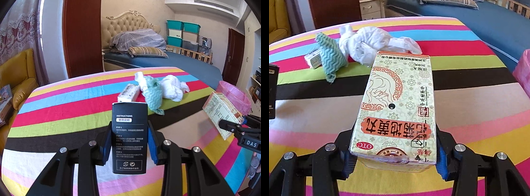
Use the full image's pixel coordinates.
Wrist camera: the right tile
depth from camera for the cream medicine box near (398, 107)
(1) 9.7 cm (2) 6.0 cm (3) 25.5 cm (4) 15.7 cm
1

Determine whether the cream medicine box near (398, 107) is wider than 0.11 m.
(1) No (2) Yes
1

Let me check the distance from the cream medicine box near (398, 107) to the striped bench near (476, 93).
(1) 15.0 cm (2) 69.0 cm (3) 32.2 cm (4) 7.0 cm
1

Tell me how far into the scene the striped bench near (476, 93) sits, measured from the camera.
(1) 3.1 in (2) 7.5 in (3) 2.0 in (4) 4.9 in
2

